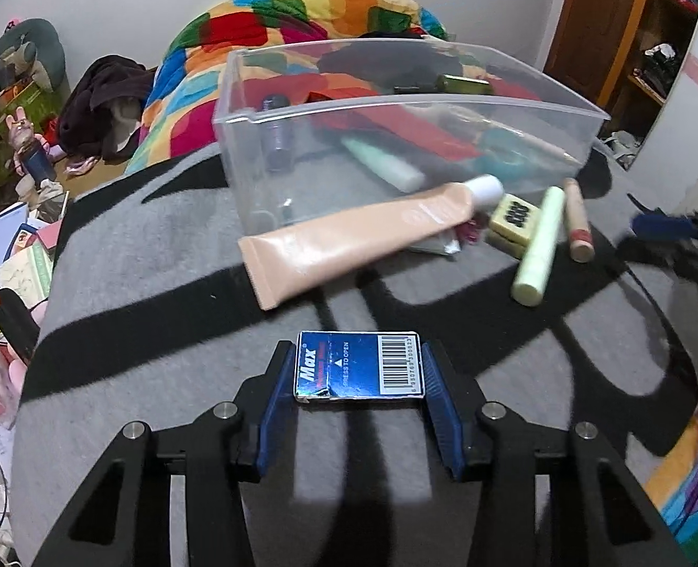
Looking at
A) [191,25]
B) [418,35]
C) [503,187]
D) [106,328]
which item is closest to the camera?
[106,328]

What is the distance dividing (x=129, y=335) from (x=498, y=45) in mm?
2485

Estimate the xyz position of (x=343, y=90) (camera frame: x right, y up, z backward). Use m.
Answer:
(-0.006, 0.150, -0.220)

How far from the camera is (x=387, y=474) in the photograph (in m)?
0.102

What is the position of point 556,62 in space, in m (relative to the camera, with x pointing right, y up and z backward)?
(1.477, 1.565, -1.530)

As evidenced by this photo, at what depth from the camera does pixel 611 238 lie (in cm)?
18.1

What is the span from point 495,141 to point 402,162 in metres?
0.060

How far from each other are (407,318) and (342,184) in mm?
71

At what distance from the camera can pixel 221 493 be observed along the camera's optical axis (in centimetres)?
5.1

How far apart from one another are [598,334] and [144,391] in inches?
8.85

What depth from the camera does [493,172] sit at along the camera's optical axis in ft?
0.578

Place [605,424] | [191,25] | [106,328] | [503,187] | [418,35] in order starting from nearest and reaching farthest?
1. [605,424]
2. [106,328]
3. [503,187]
4. [191,25]
5. [418,35]

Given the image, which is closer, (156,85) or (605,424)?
(605,424)

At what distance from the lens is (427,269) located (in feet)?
0.526

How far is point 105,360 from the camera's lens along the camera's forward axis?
122mm

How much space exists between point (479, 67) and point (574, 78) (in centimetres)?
217.0

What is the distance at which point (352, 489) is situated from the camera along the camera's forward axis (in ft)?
0.324

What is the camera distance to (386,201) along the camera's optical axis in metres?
0.170

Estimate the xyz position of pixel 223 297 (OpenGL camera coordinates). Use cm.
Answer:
(-6.1, -0.7, -14.8)

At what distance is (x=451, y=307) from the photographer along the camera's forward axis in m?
0.146

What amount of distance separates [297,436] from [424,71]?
0.308 meters

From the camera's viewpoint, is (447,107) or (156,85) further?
(156,85)

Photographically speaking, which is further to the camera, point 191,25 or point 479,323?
point 191,25
